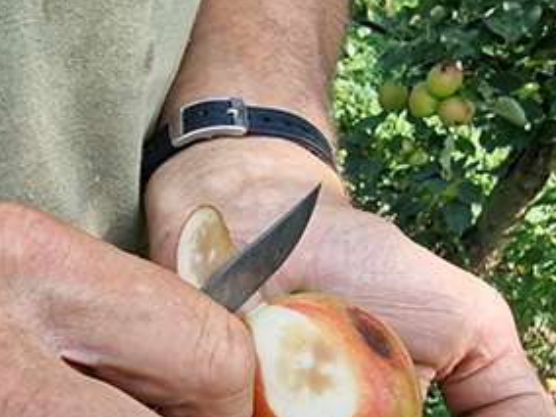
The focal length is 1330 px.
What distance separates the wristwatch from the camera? Roughly 491mm.
